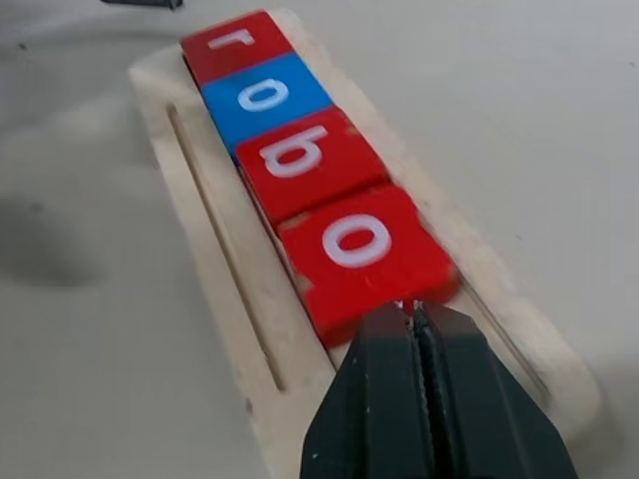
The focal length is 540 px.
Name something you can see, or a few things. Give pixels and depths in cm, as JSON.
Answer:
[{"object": "tray", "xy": [200, 212], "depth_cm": 13.6}]

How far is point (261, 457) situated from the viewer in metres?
0.10

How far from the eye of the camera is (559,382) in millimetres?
92

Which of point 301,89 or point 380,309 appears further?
point 301,89

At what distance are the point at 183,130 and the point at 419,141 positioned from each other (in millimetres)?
67

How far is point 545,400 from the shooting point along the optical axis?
0.09 metres

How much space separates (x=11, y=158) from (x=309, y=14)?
4.28 inches

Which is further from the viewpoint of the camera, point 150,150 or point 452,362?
point 150,150

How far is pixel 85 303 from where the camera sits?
129 mm

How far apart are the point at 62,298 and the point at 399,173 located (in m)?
0.09

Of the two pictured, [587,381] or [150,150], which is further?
[150,150]

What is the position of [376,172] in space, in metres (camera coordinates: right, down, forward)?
(0.013, -0.015, 0.125)

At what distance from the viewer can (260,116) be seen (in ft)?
0.47

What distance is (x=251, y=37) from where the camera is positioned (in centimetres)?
16.9

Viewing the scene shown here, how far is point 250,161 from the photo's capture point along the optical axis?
0.441 ft

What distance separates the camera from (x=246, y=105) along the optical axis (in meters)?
0.15

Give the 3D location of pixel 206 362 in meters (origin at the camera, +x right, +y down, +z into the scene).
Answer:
(-0.023, 0.025, 0.112)

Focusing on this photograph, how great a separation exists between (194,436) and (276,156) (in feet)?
0.22
